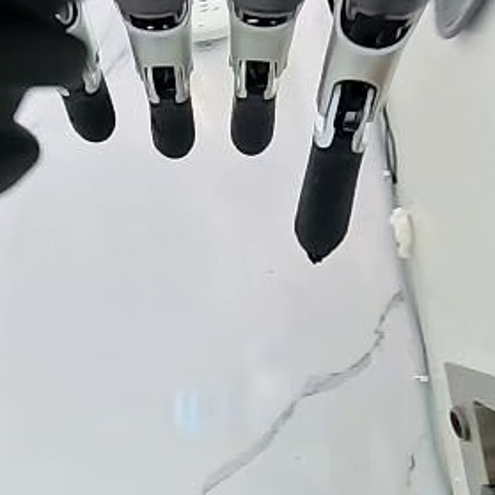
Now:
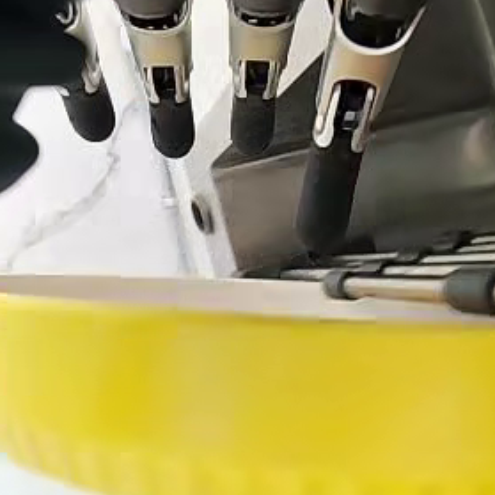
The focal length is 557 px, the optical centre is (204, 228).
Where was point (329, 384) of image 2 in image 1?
out of view
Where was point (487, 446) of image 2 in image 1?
out of view
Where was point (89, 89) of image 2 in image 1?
on the gripper
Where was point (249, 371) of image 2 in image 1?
out of view
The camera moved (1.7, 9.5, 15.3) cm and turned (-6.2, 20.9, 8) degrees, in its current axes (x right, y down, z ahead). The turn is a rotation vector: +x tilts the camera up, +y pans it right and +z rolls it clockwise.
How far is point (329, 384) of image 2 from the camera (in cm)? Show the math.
In image 1: out of view, so can't triangulate
Estimated depth ≈ 10.1 cm
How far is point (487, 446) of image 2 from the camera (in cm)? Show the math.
In image 1: out of view, so can't triangulate
Estimated depth ≈ 9.9 cm
